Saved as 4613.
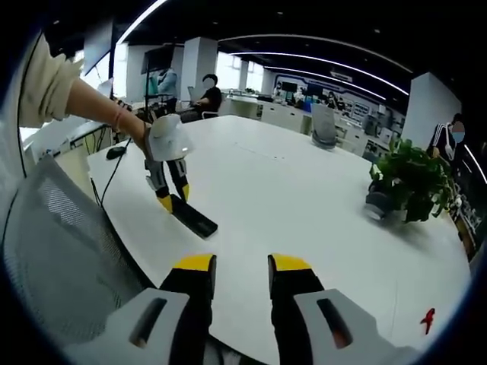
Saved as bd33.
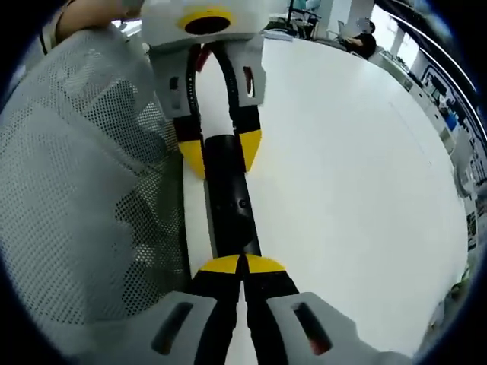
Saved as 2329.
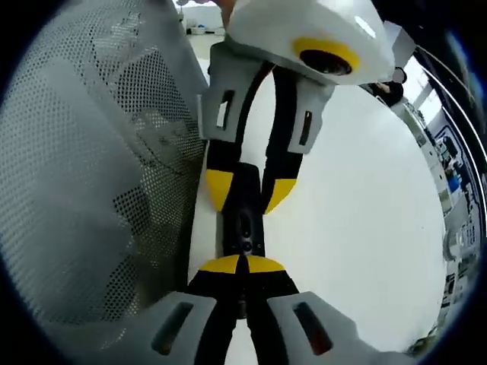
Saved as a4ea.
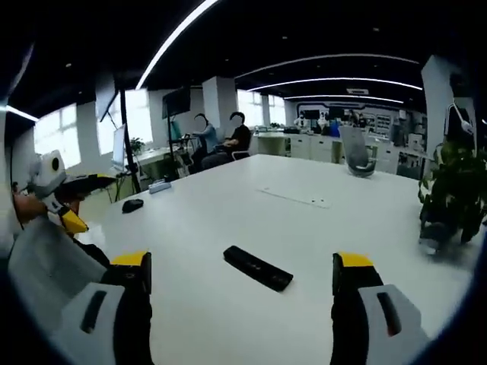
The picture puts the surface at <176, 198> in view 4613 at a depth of 36.3 cm.
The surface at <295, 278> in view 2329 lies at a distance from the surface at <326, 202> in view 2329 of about 10.1 cm.
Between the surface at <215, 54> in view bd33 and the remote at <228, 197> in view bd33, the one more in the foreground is the surface at <215, 54> in view bd33.
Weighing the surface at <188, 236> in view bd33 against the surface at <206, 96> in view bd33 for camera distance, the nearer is the surface at <188, 236> in view bd33.
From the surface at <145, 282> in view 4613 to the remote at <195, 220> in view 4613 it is 16.7 cm.
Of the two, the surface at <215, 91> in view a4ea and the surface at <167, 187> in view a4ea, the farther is the surface at <215, 91> in view a4ea.
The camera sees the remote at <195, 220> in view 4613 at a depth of 31.9 cm.
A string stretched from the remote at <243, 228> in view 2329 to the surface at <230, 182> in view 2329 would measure 4.3 cm.
